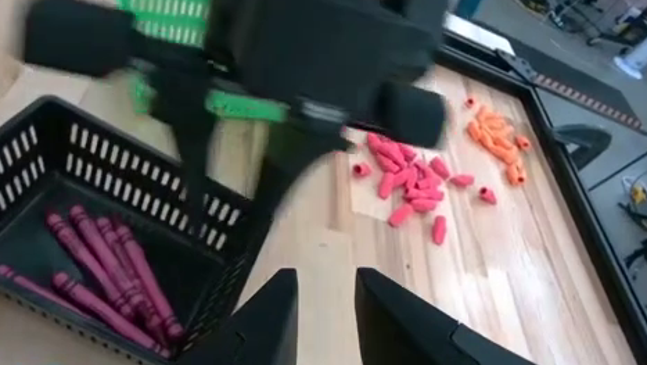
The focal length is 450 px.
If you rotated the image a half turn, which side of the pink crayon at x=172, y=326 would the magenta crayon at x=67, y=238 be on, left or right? right
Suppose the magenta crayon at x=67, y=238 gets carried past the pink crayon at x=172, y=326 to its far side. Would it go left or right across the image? right
